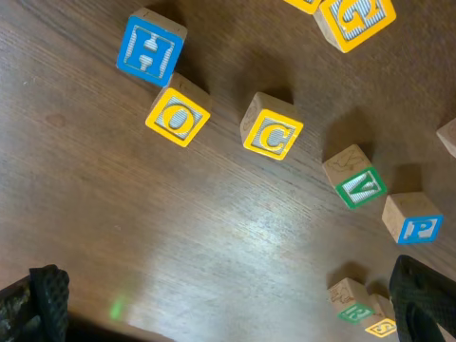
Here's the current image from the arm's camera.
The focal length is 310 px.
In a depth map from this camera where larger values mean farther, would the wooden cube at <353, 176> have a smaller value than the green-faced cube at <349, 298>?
yes
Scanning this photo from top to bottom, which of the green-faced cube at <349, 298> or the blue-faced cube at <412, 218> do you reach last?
the green-faced cube
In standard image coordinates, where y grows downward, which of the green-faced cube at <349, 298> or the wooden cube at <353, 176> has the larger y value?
the green-faced cube
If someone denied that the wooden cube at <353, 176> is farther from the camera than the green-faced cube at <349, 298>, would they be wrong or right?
right
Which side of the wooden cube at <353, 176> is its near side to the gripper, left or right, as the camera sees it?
left
